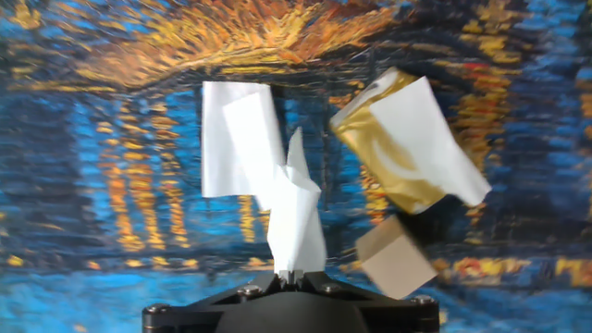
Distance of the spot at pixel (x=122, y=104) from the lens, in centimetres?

47.3 cm.

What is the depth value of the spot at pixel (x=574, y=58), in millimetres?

432 mm.

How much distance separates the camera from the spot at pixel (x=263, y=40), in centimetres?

44.5 cm.

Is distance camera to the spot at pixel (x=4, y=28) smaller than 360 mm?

No.

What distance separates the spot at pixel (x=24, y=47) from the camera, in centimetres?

46.3 cm.

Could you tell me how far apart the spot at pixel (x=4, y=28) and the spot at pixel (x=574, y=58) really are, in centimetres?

61.1 cm.

